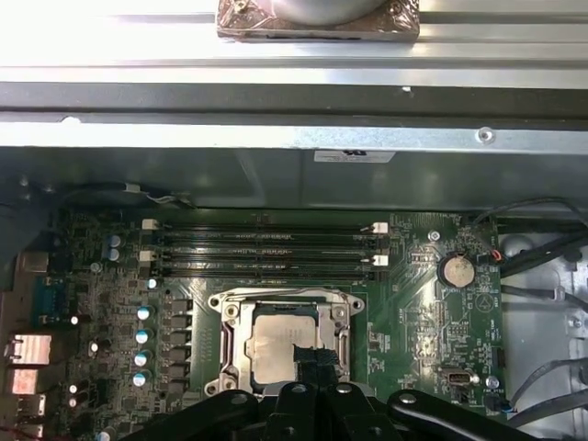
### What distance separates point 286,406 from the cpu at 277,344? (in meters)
0.134 m.

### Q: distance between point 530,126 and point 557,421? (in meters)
0.241 m.

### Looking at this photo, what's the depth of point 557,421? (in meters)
0.243 m.

